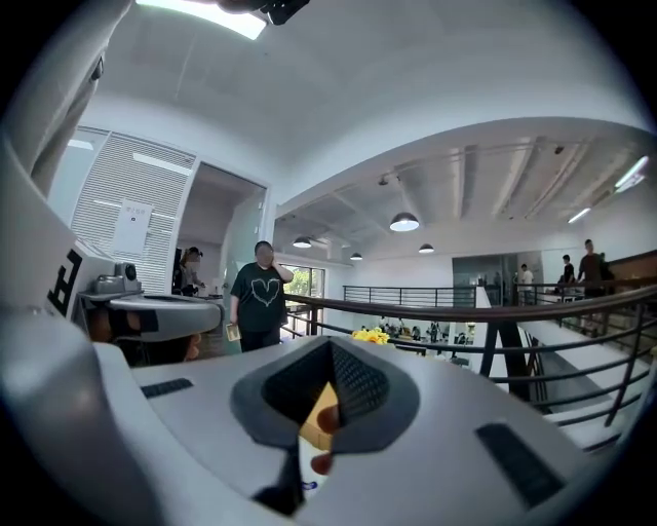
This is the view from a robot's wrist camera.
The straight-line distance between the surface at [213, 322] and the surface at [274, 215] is 6 feet.
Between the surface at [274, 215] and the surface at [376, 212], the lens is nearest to the surface at [274, 215].
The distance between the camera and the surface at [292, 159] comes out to 6 feet.
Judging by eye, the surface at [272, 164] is 6 feet from the camera.
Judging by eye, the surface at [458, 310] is 2 feet from the camera.
